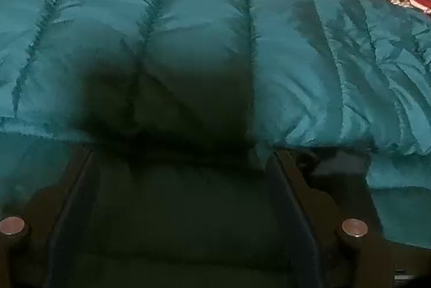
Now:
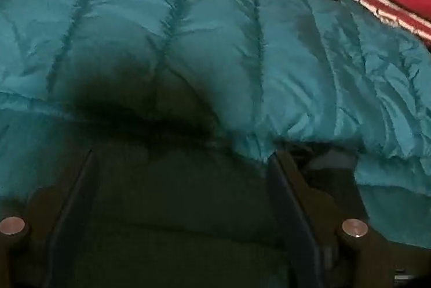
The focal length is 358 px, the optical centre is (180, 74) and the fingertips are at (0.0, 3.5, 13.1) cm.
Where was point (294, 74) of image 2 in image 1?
[291, 70]
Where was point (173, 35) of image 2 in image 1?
[151, 35]
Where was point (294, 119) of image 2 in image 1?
[293, 122]
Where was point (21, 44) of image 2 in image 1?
out of view
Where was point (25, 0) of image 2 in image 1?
out of view
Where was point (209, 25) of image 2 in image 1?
[193, 22]
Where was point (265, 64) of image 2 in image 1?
[257, 62]
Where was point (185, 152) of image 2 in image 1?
[172, 167]
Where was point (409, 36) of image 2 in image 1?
[422, 18]
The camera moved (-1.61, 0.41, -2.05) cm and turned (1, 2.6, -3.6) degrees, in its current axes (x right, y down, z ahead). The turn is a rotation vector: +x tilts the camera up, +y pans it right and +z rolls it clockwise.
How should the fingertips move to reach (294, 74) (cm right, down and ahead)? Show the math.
Same point in image 1: (291, 70)
Lens distortion: small
With the camera's turn undone = (291, 70) rotated by (-1, -2.6, 3.6) degrees = (273, 83)
Disparity in x = 273 − 294 = -21 px
Pixels from centre = 273 − 180 = 93 px
Depth = (focal length × move right − pixels from centre × move ahead) ÷ disparity = (358 × (-1.61) − 93 × (-2.05)) ÷ (-21) = (-576.38 − (-190.65)) ÷ (-21) = -385.73 ÷ (-21) = 18.4 cm
Right of the camera ≈ 6.0 cm
Down from the camera ≈ 0.0 cm
From the fingertips = (right, down, depth) − fingertips = (6.0, 0.0, 18.4) − (0.0, 3.5, 13.1) = (6.0, -3.5, 5.3) cm
Is that point where the fingertips would close? no
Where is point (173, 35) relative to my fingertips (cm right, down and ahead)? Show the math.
Same point in image 1: (151, 35)
Lens distortion: small
With the camera's turn undone = (151, 35) rotated by (-1, -2.6, 3.6) degrees = (137, 39)
Disparity in x = 137 − 173 = -36 px
Pixels from centre = 137 − 180 = -43 px
Depth = (focal length × move right − pixels from centre × move ahead) ÷ disparity = (358 × (-1.61) − (-43) × (-2.05)) ÷ (-36) = (-576.38 − 88.15) ÷ (-36) = -664.53 ÷ (-36) = 18.5 cm
Right of the camera = (x − centre x) × depth ÷ focal length = (173 − 180) × 18.5 ÷ 358 = -0.4 cm
Down from the camera = (y − centre y) × depth ÷ focal length = (35 − 74) × 18.5 ÷ 358 = -2.0 cm
From the fingertips = (right, down, depth) − fingertips = (-0.4, -2.0, 18.5) − (0.0, 3.5, 13.1) = (-0.4, -5.5, 5.4) cm
Is that point where the fingertips would close? no
